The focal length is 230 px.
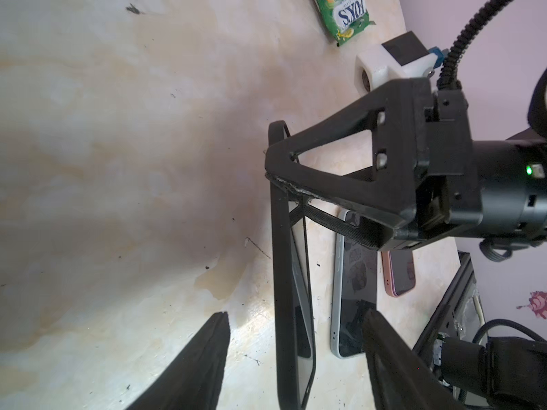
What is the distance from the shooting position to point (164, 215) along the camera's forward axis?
167mm

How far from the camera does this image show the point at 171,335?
0.16m

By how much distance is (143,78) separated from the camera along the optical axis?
168mm

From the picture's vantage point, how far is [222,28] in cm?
20.9

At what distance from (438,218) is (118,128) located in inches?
7.65

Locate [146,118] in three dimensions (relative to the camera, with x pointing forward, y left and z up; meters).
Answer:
(0.167, 0.087, 0.057)

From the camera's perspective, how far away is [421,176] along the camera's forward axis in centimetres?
10.0

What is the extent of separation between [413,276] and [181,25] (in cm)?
40.8

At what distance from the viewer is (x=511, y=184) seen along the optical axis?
0.344 ft

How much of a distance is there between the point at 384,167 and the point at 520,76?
0.60 m

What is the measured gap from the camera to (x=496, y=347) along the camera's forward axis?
29.7 centimetres

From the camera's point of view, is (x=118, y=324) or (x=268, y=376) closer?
(x=118, y=324)

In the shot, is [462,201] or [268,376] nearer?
[462,201]

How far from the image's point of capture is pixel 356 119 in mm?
112

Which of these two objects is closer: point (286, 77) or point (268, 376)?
point (268, 376)

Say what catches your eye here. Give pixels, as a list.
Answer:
- case [284,284]
- screen [303,319]

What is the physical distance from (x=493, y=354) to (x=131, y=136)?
0.48 m

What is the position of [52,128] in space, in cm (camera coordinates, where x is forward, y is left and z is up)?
(13.9, 12.3, 4.0)
